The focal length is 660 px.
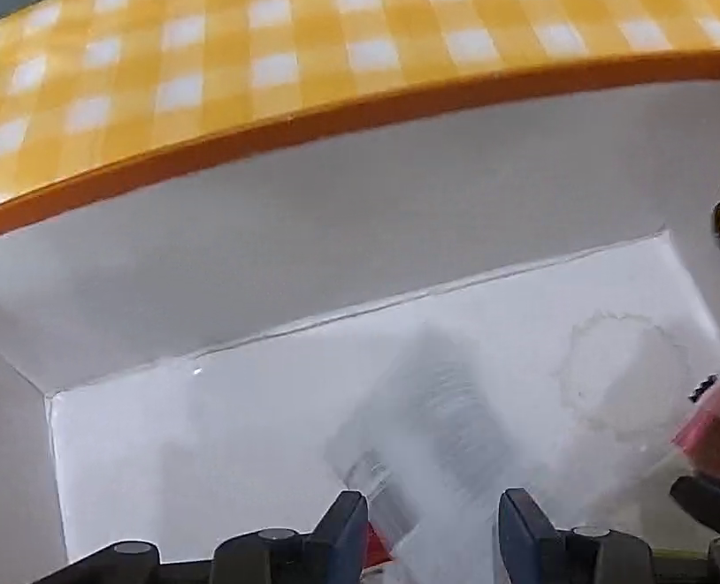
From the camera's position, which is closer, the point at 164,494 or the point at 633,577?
the point at 633,577

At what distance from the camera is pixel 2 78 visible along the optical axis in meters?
0.373

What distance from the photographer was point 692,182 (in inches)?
9.24

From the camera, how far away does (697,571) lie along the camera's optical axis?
0.270ft

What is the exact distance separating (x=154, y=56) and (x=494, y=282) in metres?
0.244

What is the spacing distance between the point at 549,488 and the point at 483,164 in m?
0.116

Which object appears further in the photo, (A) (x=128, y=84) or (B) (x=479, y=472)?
(A) (x=128, y=84)

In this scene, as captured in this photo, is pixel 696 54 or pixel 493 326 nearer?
pixel 696 54

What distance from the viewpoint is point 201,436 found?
0.794ft

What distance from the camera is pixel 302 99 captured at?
0.332m

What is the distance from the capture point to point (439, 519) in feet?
0.722

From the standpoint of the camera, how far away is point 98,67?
363mm

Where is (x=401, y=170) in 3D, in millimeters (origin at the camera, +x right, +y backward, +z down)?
(12, -199, -37)

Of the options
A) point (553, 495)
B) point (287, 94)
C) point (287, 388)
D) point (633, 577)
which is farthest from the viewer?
point (287, 94)

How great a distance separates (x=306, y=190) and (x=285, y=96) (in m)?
0.157

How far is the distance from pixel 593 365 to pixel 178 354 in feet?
0.536

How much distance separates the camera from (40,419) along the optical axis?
239 millimetres

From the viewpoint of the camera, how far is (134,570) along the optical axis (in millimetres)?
87

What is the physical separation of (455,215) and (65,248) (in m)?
0.128

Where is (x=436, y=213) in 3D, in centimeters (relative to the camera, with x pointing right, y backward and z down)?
(2.6, -22.2, -2.7)

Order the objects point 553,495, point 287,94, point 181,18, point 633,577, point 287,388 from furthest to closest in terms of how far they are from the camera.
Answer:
point 181,18 → point 287,94 → point 287,388 → point 553,495 → point 633,577

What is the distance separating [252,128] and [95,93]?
0.232 m

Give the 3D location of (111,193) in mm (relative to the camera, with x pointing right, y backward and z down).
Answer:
(-70, -175, -28)
